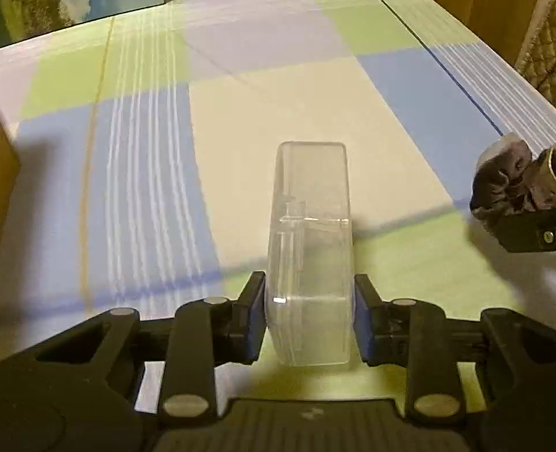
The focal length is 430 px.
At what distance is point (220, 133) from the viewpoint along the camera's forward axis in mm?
287

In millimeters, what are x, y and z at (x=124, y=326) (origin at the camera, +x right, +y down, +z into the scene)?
(-35, 23, 91)

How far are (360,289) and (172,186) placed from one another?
0.165 m

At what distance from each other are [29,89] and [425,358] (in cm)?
38.0

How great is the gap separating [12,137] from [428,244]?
0.307m

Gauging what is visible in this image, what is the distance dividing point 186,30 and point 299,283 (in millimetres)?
330

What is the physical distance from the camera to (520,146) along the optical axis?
0.557 feet

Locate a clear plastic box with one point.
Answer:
(309, 251)

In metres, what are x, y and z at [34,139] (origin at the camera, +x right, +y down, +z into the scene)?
(-0.186, -0.060, 0.284)

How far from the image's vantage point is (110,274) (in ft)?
0.727

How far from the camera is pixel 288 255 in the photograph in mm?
135

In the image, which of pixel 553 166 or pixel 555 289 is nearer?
pixel 553 166

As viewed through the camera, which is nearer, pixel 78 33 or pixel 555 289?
pixel 555 289

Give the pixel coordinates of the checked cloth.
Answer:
[266,113]

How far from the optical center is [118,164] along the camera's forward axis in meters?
0.269

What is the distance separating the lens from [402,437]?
56 mm

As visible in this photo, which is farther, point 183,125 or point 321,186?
point 183,125

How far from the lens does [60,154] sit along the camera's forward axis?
10.79 inches

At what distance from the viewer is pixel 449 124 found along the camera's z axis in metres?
0.294
